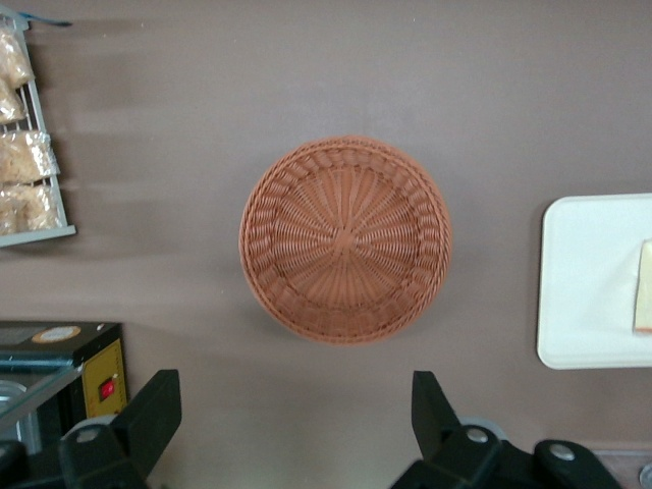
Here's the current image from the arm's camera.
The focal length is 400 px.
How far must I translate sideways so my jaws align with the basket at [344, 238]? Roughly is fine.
right: 0.04 m
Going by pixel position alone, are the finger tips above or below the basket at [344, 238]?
below
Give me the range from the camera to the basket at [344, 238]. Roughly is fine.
approx. 0.59 m
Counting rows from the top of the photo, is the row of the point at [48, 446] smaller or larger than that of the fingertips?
larger
